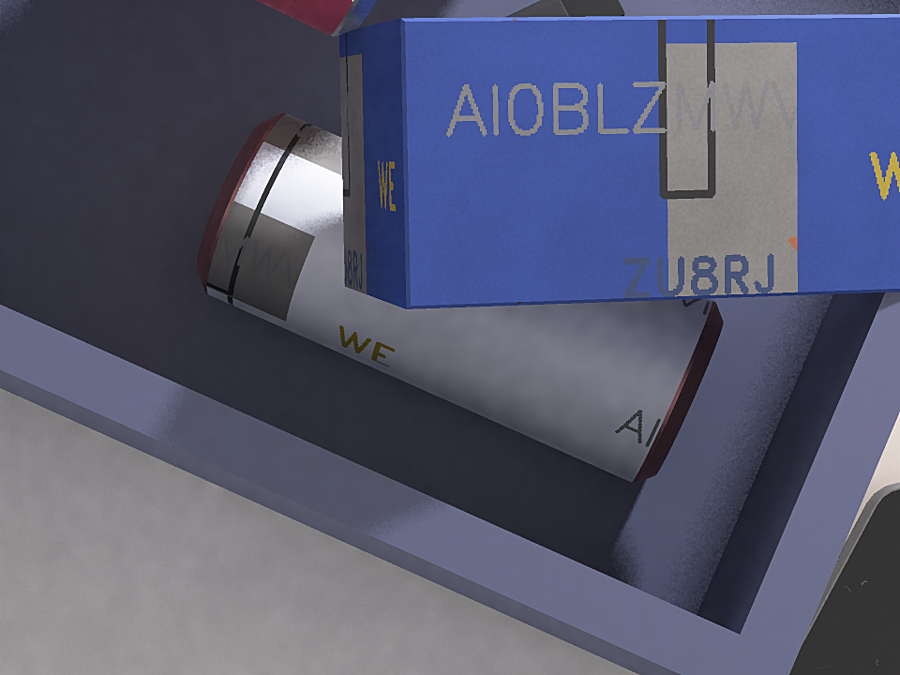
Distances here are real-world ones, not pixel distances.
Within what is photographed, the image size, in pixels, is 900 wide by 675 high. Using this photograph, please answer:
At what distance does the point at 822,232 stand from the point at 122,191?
21.9cm

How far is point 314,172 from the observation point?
23.81 inches

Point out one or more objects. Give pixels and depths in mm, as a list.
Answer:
- can (471, 359): 602 mm

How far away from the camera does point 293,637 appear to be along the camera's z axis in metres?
0.643

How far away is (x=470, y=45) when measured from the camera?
0.505m

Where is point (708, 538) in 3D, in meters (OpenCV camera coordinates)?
(0.071, 0.055, 0.642)

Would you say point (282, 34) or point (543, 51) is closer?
point (543, 51)

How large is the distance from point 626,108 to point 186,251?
0.593ft

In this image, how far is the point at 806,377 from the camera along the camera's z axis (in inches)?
24.63

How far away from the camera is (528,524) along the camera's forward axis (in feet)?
2.109

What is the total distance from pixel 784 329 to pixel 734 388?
0.022 m

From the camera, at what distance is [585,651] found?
643mm

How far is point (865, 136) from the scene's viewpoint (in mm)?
527

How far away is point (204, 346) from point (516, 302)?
16.0cm

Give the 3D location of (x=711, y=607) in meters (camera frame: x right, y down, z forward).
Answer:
(0.068, 0.071, 0.609)

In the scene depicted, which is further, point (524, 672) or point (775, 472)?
point (524, 672)

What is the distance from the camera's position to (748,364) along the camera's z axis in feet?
2.130

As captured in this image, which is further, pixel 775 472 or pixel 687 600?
pixel 687 600
